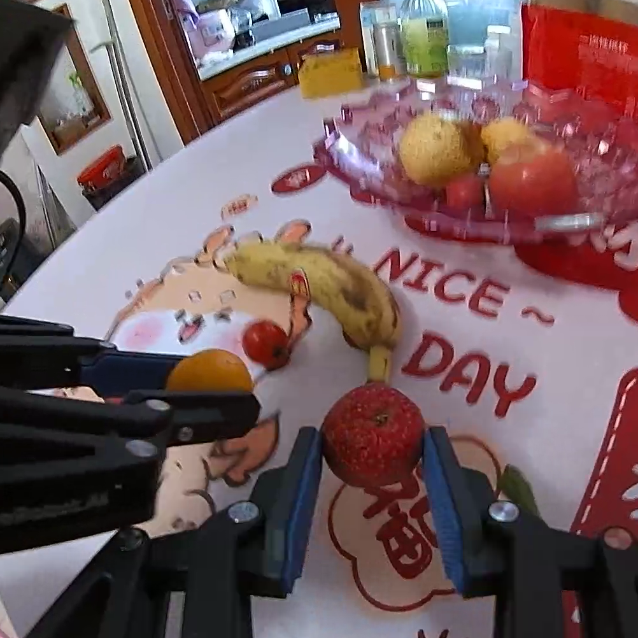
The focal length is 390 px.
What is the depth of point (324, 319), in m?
0.24
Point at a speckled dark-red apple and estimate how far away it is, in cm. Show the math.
Pixel: (374, 435)
Edge pixels: (349, 484), (396, 389)
Size in pixels = √((396 - 349)² + (484 - 389)²) = 106 px
Actual size ≈ 3.3 cm
Distance from the camera = focal length · actual size / size in pixels = 390 · 3.3 / 106 = 12.1 cm
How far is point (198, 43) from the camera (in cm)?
98.9
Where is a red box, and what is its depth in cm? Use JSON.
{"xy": [635, 83], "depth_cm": 27.3}
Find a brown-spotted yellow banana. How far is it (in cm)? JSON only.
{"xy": [329, 290], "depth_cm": 21.3}
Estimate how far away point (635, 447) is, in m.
0.16
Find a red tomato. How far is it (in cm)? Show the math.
Pixel: (267, 344)
Edge pixels: (244, 329), (289, 359)
Size in pixels = √((289 - 244)² + (359 - 329)²) = 54 px
Actual size ≈ 3.1 cm
Distance from the camera = focal length · actual size / size in pixels = 390 · 3.1 / 54 = 22.4 cm
